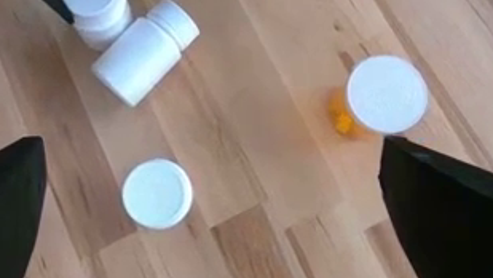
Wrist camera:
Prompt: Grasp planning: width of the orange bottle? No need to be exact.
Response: 4 cm

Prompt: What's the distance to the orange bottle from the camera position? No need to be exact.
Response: 29 cm

